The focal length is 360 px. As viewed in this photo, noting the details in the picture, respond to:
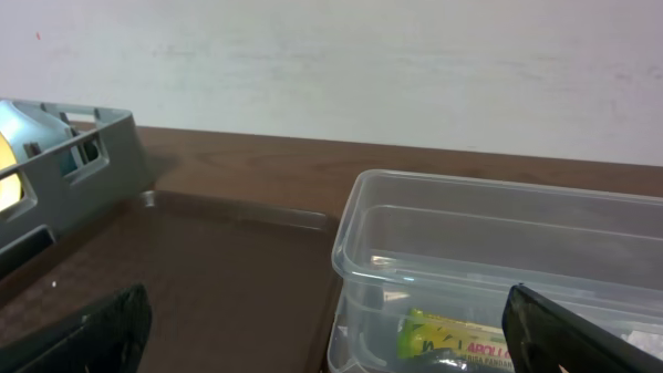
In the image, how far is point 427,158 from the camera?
22.32 inches

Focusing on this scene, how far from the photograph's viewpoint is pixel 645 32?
469 mm

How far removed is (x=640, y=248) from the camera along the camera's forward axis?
29.2 cm

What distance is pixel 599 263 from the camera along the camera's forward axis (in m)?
0.316

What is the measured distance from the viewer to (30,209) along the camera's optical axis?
343mm

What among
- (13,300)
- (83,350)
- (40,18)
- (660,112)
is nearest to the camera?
(83,350)

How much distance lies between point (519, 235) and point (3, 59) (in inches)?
37.28

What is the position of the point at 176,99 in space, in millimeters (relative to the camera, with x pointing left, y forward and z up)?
(287, 655, 162)

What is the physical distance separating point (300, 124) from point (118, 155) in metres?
0.291

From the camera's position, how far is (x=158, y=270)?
0.348 meters

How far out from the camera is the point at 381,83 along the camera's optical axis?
1.858ft

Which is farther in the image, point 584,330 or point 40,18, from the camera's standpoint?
point 40,18

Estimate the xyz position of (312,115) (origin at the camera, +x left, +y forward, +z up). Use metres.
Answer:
(0.033, 0.616, 0.122)

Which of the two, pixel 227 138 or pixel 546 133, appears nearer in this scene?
pixel 546 133

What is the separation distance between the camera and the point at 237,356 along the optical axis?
26.9 cm

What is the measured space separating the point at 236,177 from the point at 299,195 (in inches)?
4.26

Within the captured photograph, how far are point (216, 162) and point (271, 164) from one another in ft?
0.296
